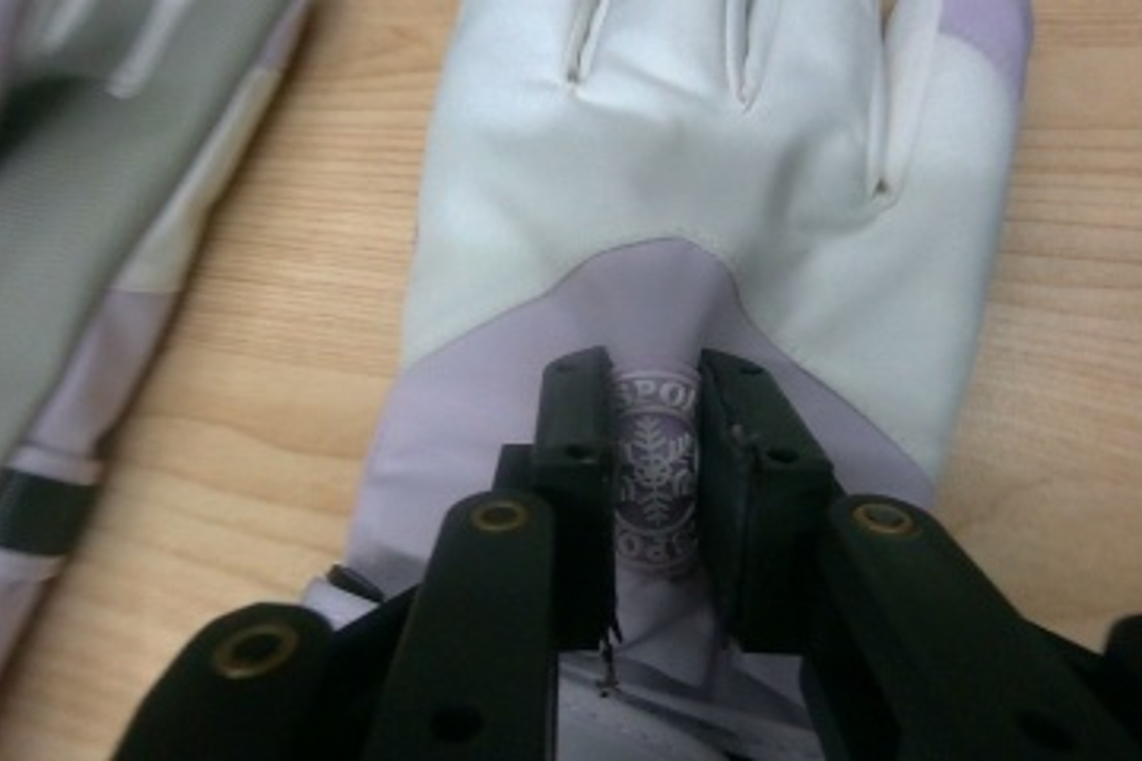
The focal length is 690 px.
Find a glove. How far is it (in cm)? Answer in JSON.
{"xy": [715, 166], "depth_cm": 9.3}
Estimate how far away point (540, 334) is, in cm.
10.0
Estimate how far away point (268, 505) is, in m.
0.152
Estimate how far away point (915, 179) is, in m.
0.097
